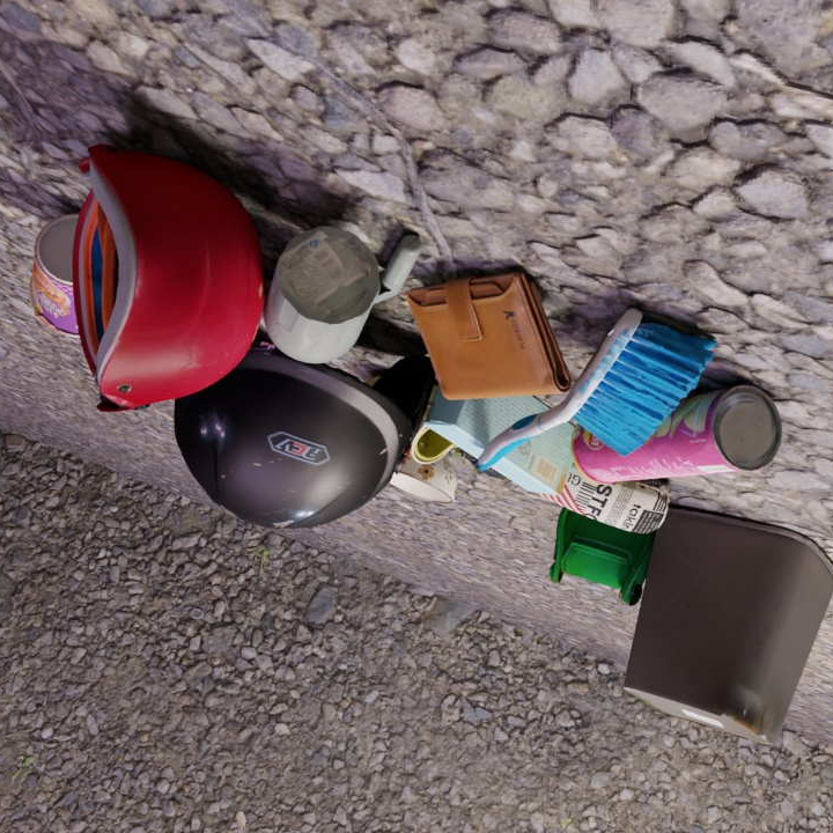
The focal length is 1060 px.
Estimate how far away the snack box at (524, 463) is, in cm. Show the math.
Endpoints: (432, 390), (569, 475)
Physical span ≈ 16.3 cm
Apparent span = √((569 − 432)² + (475 − 390)²) = 161 px
Depth = focal length × physical span ÷ apparent span = 1060 × 16.3 ÷ 161 = 107.3 cm
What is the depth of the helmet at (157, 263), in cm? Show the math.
Endpoints: (134, 151), (134, 409)
Physical span ≈ 21.4 cm
Apparent span = 409 − 151 = 258 px
Depth = focal length × physical span ÷ apparent span = 1060 × 21.4 ÷ 258 = 87.9 cm
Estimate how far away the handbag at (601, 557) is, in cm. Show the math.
Endpoints: (554, 545), (647, 571)
Physical span ≈ 12.1 cm
Apparent span = √((647 − 554)² + (571 − 545)²) = 97 px
Depth = focal length × physical span ÷ apparent span = 1060 × 12.1 ÷ 97 = 132.2 cm
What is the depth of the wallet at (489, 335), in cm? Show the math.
Endpoints: (407, 292), (569, 387)
Physical span ≈ 15.2 cm
Apparent span = √((569 − 407)² + (387 − 292)²) = 188 px
Depth = focal length × physical span ÷ apparent span = 1060 × 15.2 ÷ 188 = 85.7 cm
